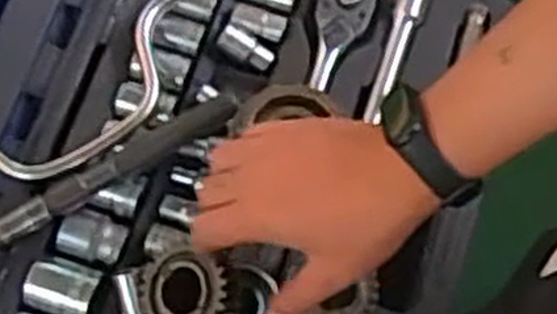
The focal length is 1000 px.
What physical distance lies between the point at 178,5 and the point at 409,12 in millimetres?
161

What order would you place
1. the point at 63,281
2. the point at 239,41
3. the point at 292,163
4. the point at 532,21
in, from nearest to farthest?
the point at 532,21 < the point at 292,163 < the point at 63,281 < the point at 239,41

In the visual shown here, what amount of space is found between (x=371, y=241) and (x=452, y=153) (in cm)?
6.2

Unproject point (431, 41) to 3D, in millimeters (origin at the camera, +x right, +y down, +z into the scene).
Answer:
(106, -80, 704)

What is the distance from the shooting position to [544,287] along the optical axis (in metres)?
0.437

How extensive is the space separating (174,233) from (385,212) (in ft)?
0.607

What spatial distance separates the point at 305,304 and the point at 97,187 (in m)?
0.171

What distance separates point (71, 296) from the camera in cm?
63.3

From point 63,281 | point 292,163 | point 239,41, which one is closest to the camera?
point 292,163

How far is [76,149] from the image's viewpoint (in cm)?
65.6

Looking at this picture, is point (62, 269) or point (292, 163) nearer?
point (292, 163)

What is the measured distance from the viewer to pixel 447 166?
496mm

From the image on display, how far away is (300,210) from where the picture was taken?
0.522m

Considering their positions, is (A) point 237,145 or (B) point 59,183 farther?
(B) point 59,183

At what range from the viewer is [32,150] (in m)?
0.676

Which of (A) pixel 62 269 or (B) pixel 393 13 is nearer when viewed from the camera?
(A) pixel 62 269

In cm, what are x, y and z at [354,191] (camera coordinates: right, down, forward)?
(3.8, 1.7, 51.1)

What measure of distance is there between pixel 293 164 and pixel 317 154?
1.4 centimetres

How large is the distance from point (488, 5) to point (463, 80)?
9.38 inches

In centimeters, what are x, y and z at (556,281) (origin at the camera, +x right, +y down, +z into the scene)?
(11.9, 5.4, 43.2)

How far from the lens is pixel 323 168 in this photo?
52.1 centimetres

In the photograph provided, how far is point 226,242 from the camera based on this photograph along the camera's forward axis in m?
0.548

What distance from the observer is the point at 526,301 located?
44.8cm
